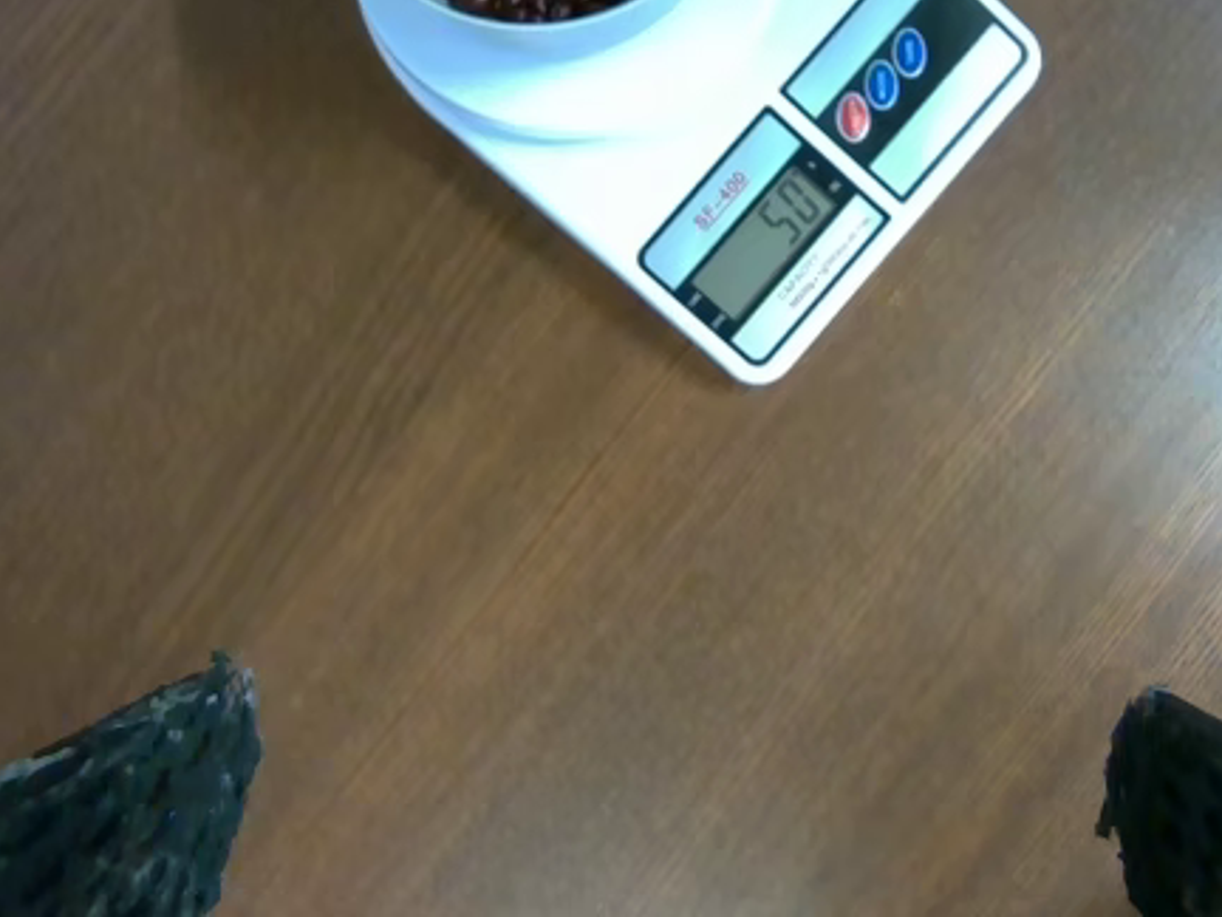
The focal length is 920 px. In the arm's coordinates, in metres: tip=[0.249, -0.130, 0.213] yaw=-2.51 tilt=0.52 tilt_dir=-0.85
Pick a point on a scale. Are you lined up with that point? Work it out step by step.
Scale: pixel (736, 142)
Spot straight below the gripper: (724, 545)
Offset right in the image ≈ 0.003 m
Offset up in the image ≈ 0.133 m
Image right, in the arm's axes = (cos(yaw), sin(yaw)) = (cos(-2.51), sin(-2.51)) = (-0.807, -0.590)
Image up, in the arm's axes = (-sin(yaw), cos(yaw)) = (0.590, -0.807)
Move = offset right × image right + offset up × image up = 0.003 × (-0.807, -0.590) + 0.133 × (0.590, -0.807) = (0.076, -0.109) m
New position = tip + move = (0.249, -0.130) + (0.076, -0.109) = (0.325, -0.239) m
Length of the move = √(0.076² + (-0.109)²) = 0.133 m
Lined up (within 0.02 m)? 0.133 ≥ 0.02, so no
